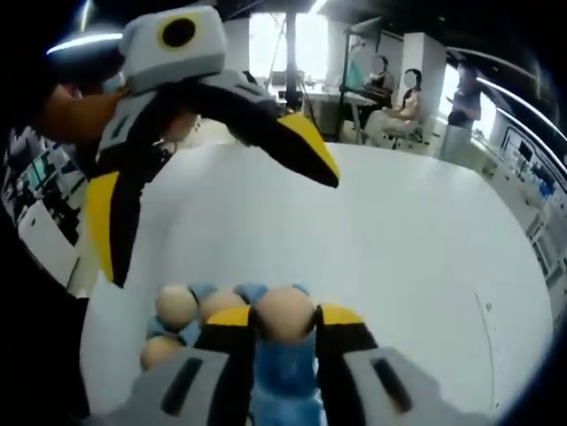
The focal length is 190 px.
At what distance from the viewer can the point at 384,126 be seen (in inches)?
60.58

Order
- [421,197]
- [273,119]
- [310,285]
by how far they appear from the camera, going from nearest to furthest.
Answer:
[273,119] < [310,285] < [421,197]

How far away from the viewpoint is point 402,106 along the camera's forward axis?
1.515 m

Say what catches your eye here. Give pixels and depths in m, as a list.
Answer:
- blue egg tray (282,378): 0.097 m
- tan egg (283,312): 0.098 m

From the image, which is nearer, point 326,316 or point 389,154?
point 326,316

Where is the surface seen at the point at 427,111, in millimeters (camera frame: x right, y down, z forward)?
(1600, -1214, 1385)

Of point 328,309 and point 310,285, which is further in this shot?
point 310,285

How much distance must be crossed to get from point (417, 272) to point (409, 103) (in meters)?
2.123

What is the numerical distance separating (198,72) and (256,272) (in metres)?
0.195

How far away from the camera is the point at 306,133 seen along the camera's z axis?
0.091 m

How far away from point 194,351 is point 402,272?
224 mm

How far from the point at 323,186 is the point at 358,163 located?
139 mm

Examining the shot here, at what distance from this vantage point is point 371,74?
1662 mm

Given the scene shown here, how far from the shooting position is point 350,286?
0.180 meters

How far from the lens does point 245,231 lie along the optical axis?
0.768 feet

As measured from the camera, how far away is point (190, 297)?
0.130m

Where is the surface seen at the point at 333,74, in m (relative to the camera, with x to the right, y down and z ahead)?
(0.802, -2.425, 2.385)

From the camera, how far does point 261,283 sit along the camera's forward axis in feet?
0.601
